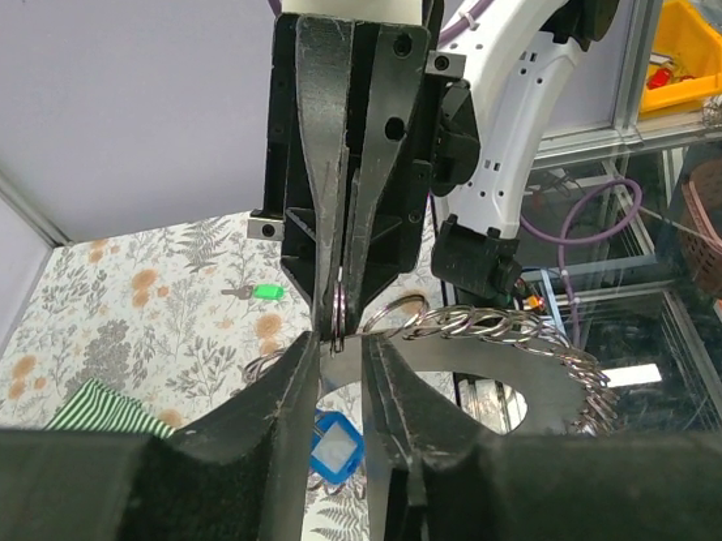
Question: Depth to pixel column 671, row 286, please.
Answer: 24.2 inches

Question: camera to pixel column 114, row 391 distance pls
Answer: 26.5 inches

Question: Can you tell how far pixel column 650, row 350 is from the camera?
Answer: 22.0 inches

